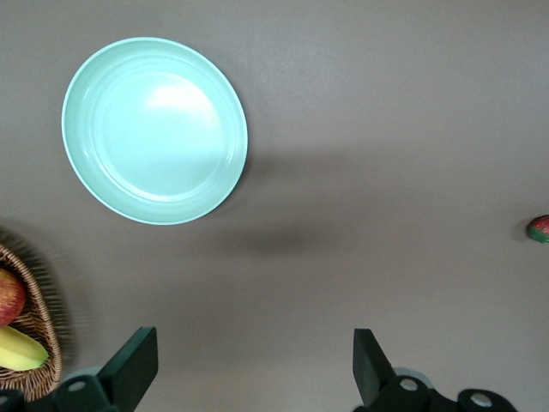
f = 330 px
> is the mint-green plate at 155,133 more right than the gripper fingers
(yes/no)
no
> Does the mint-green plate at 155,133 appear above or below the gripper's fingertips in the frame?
above
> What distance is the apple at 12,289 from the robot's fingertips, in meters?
roughly 0.365 m
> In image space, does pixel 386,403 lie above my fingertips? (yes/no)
no
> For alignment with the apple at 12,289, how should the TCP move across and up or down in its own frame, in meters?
left by 0.295 m and down by 0.048 m
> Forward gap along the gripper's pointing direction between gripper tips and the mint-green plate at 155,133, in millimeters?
roughly 218 mm
